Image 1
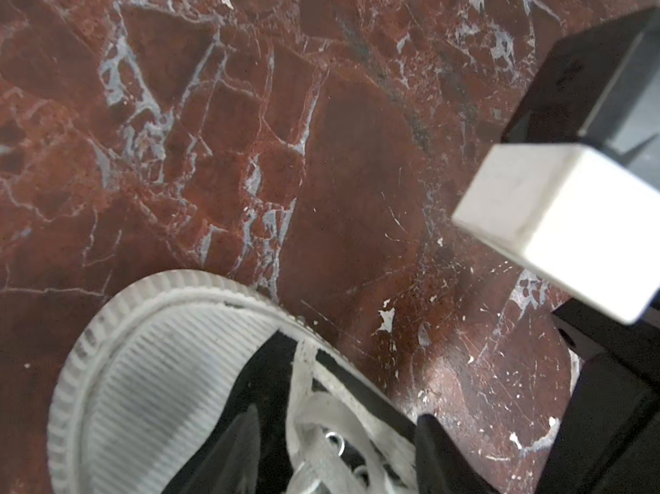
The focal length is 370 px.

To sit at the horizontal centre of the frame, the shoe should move right.
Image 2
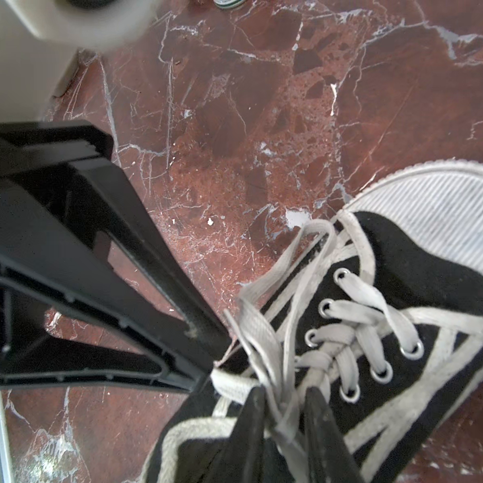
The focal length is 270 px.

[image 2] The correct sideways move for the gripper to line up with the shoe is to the right.
